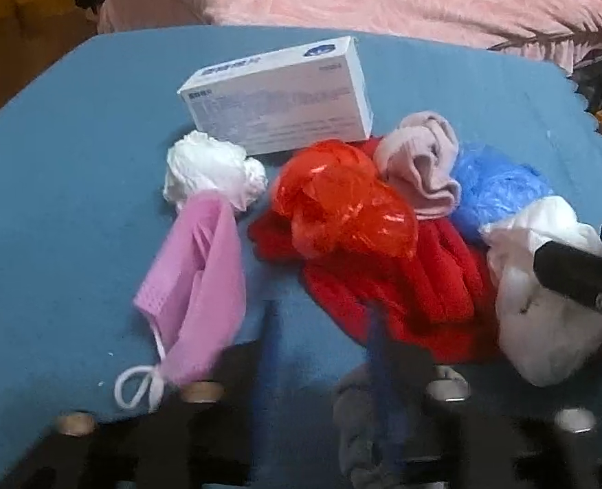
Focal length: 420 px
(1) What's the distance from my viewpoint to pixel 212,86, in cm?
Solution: Somewhere near 22.5cm.
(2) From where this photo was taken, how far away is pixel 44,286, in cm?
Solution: Maybe 19.8cm.
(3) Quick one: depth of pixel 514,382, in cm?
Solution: Roughly 16.4cm.
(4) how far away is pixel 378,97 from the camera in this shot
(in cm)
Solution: Approximately 33.1cm.
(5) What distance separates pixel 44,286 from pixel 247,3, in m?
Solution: Roughly 0.483m in a straight line.
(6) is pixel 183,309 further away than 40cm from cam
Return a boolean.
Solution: false
